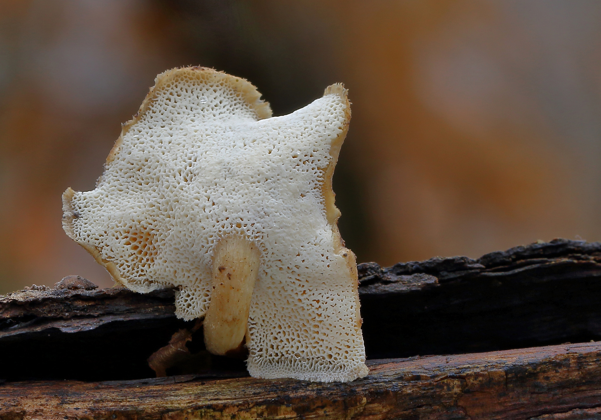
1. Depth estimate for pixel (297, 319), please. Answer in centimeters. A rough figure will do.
6 centimeters.
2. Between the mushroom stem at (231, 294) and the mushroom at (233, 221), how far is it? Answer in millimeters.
9 millimeters.
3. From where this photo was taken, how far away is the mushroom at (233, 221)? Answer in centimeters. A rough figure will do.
6 centimeters.
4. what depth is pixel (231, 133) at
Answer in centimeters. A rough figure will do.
7 centimeters.
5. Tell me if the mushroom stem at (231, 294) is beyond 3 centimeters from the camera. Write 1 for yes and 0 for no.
1
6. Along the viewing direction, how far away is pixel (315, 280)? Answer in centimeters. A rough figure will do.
6 centimeters.
